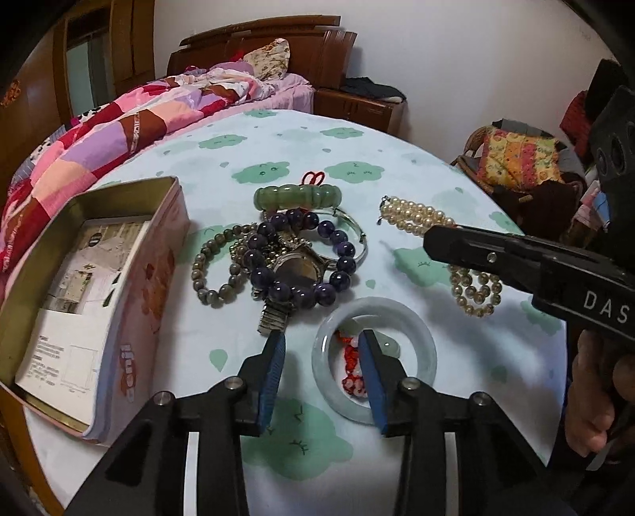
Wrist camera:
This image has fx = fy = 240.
Please report the distance between the lens and the point at [405, 216]. (Unit: centimetres) It's about 13.3 cm away.
How much distance separates the camera from the point at [418, 353]? (Unit: centimetres) I'd say 13.7 cm.
Checking: how far is the point at [451, 266] from the point at [418, 353]? (Unit: centimetres) That's roughly 5.8 cm.
Is the point at [307, 284] less than 10 cm out from the lens? Reply YES or NO. NO
the depth at the point at [194, 266]? (Unit: centimetres) Approximately 16.0 cm.
